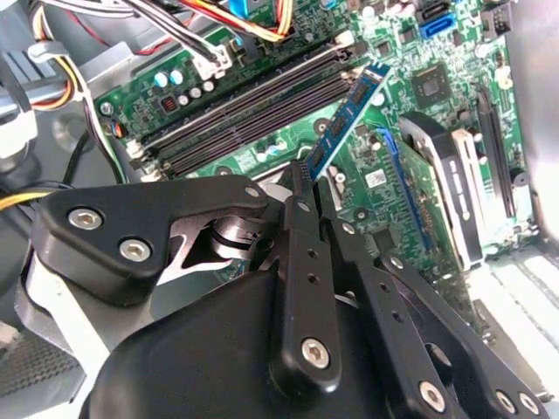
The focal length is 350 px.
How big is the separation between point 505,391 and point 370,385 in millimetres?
37

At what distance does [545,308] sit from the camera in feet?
0.76

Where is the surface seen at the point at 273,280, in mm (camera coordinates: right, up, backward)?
(-1, -19, -89)

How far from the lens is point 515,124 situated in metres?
0.23

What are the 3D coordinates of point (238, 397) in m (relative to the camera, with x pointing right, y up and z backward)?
(-0.007, -0.032, -0.058)

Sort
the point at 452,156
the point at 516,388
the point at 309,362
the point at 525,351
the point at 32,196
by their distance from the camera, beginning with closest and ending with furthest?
the point at 309,362 → the point at 516,388 → the point at 452,156 → the point at 32,196 → the point at 525,351

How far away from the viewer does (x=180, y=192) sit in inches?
3.87

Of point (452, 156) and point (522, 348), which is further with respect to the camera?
point (522, 348)

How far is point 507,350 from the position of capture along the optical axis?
0.727ft

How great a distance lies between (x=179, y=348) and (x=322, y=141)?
128 millimetres

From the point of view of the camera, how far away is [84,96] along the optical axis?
0.20 metres

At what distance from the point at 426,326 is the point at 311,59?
0.14 metres

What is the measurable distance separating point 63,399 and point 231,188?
114 mm

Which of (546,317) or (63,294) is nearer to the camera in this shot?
(63,294)

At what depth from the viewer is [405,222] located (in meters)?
0.27

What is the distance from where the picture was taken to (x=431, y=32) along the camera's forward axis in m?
0.20

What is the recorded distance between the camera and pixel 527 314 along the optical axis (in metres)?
0.23

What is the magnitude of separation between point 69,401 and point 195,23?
203 millimetres

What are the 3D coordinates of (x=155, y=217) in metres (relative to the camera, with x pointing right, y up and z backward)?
(-0.030, -0.003, -0.084)

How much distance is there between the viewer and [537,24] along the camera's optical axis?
180mm

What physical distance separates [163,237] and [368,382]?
2.15 inches

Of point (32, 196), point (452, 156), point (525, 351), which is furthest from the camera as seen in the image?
point (525, 351)

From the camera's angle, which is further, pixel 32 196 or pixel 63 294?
pixel 32 196
